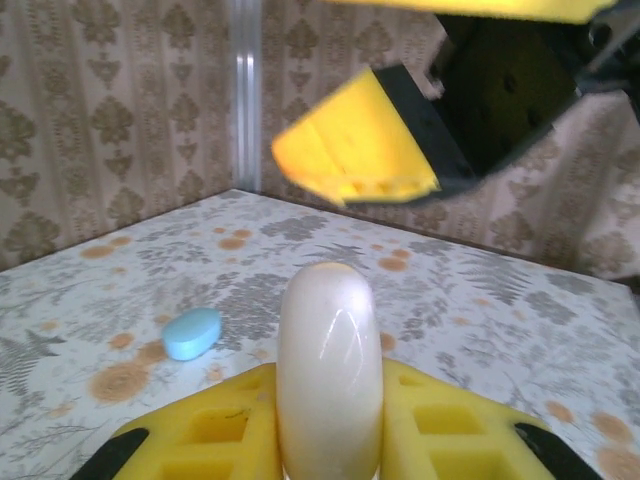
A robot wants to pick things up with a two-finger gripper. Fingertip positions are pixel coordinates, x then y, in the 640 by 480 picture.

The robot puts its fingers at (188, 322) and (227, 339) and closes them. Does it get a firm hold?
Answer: Yes

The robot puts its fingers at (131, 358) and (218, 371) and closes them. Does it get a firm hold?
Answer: No

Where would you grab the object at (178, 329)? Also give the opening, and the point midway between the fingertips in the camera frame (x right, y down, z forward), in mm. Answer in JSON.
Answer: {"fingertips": [[146, 358], [225, 318]], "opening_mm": 87, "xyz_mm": [-130, 93, 377]}

